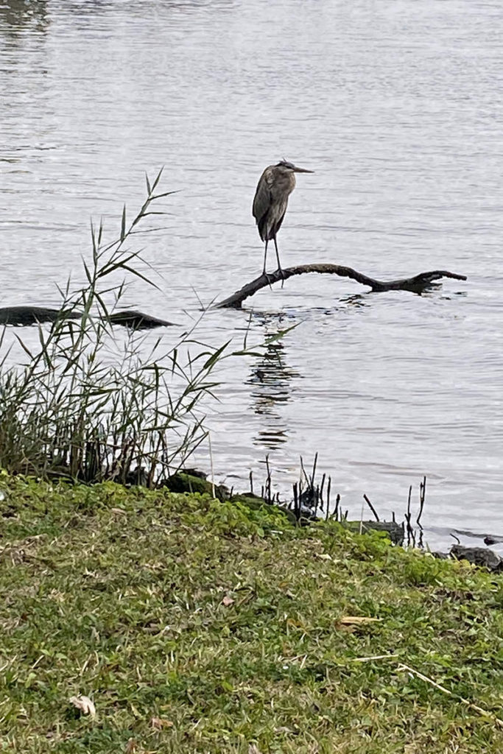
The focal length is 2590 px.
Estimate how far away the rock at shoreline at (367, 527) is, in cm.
1350.8
